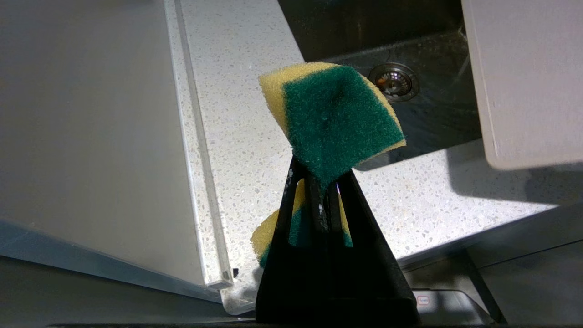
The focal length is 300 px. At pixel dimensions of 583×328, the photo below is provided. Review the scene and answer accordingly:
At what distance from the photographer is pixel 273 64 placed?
417mm

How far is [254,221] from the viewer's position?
30.9cm

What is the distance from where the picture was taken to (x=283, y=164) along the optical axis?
0.34m

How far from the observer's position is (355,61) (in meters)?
0.72

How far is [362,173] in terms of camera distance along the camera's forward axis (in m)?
0.33
